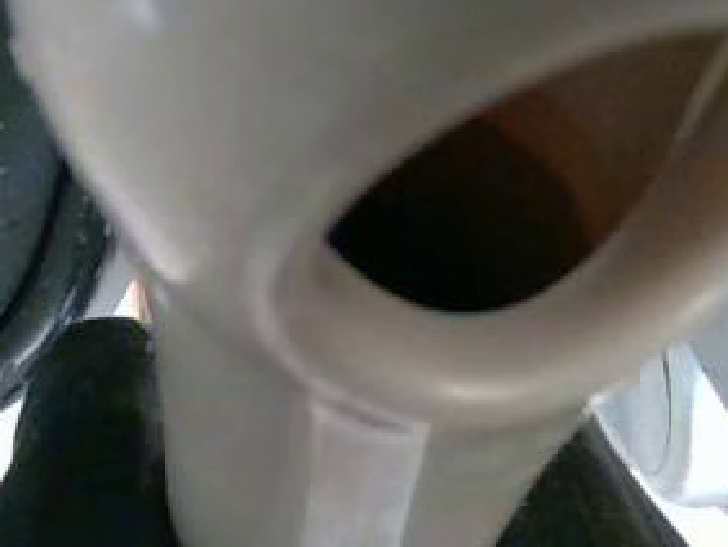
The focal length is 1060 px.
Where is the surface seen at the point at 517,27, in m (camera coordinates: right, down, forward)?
(0.008, -0.014, 0.060)

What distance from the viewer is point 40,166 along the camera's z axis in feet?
0.652

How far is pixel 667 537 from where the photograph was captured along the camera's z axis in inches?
2.67

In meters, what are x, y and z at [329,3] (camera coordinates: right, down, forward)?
(-0.002, -0.015, 0.059)

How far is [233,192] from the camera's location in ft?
0.209

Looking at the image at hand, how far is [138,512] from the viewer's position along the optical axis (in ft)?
0.204

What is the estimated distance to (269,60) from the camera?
0.200ft

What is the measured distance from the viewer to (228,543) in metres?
0.064

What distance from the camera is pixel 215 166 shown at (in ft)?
0.208

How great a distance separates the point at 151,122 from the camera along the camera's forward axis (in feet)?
0.210

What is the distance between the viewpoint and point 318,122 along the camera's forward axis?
62mm
